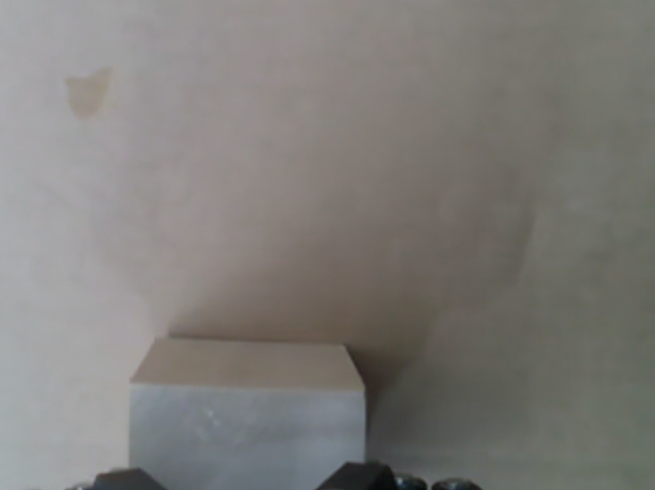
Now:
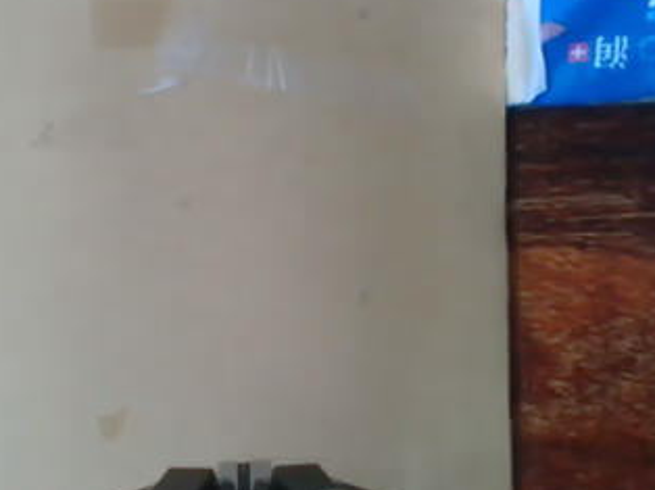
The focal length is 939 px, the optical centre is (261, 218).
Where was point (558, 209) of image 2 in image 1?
out of view
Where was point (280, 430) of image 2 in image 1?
[361, 119]
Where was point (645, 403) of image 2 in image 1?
out of view
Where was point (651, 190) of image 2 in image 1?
out of view
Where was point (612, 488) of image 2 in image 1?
out of view
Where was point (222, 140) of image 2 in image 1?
out of view
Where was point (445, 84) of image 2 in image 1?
out of view
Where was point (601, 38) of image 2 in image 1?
out of view
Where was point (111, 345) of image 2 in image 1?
out of view
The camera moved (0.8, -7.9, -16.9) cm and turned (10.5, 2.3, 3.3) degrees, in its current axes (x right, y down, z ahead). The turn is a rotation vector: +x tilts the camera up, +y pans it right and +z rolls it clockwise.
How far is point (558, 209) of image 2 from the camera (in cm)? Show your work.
Same point in image 1: out of view, so can't triangulate
Estimated depth ~ 43.3 cm
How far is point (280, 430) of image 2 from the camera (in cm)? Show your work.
Same point in image 1: (361, 119)
Lens distortion: small
Without the rotation = (361, 119) rotated by (-10.5, -2.3, -3.3) degrees = (322, 287)
Shift in y = 287 - 430 = -143 px
Pixels from centre = 287 - 218 = 69 px
Depth = (focal length * move down - pixels from centre * move ahead) / shift = (939 * (-7.9) - 69 * (-16.9)) / (-143) = (-7418.1 - (-1166.1)) / (-143) = -6252 / (-143) = 43.7 cm
